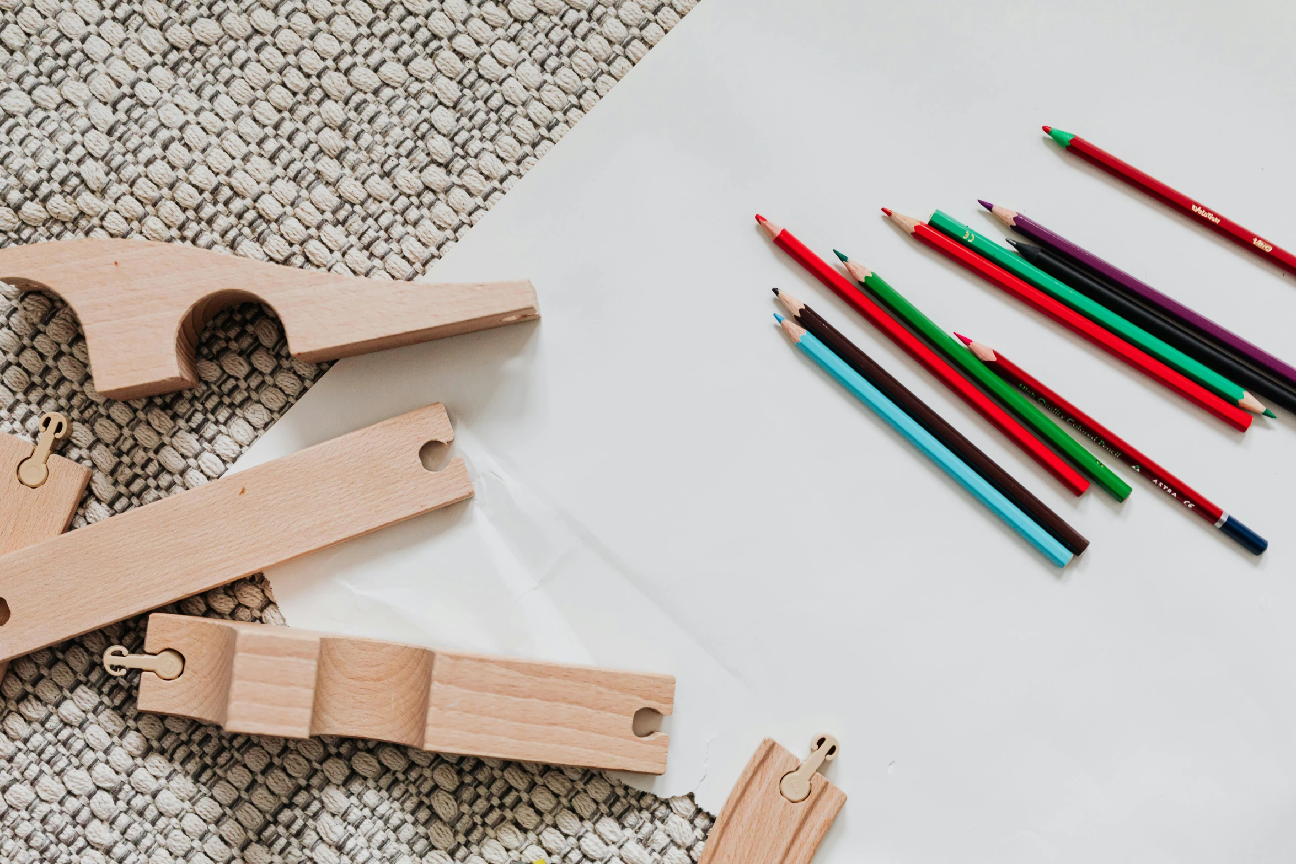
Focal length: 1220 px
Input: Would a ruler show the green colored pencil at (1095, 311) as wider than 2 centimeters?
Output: no
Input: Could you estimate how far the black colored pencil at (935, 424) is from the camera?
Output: 49.9 centimeters or so.
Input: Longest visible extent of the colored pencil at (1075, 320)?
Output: Approximately 17.4 centimeters.
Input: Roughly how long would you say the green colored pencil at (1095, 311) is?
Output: I'd guess 15.7 centimeters.
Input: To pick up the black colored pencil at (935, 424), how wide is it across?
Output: The black colored pencil at (935, 424): about 0.8 centimeters.
